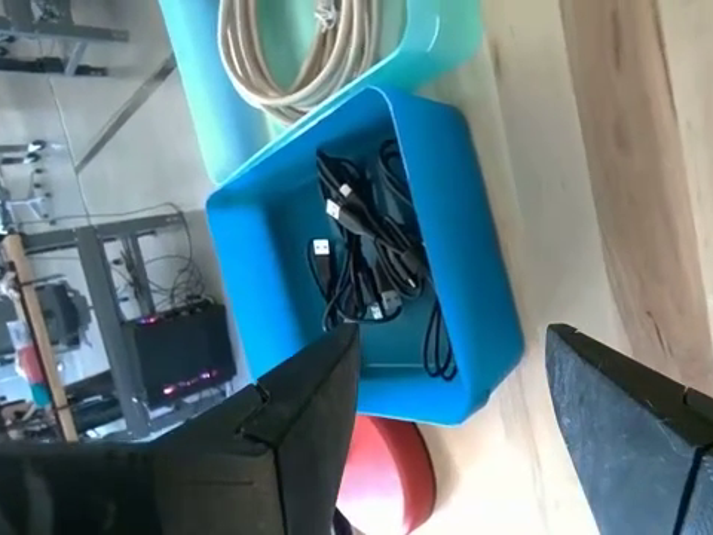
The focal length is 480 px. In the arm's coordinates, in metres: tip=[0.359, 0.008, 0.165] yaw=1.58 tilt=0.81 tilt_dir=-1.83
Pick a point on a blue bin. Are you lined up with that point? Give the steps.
Blue bin: at (265, 207)
Spot straight below the gripper: (690, 273)
Gap right in the picture ≈ -0.351 m
Gap up in the picture ≈ 0.026 m
Picture right, in the arm's axes = (cos(yaw), sin(yaw)) = (cos(1.58), sin(1.58)) = (-0.009, 1.000)
Picture up, in the arm's axes = (-sin(yaw), cos(yaw)) = (-1.000, -0.009)
Move = gap right × picture right + gap up × picture up = -0.351 × (-0.009, 1.000) + 0.026 × (-1.000, -0.009) = (-0.023, -0.351) m
Target = tip + move = (0.359, 0.008) + (-0.023, -0.351) = (0.336, -0.343) m
Length of the move = √((-0.023)² + (-0.351)²) = 0.352 m
Lined up (within 0.02 m)? 0.352 ≥ 0.02, so no
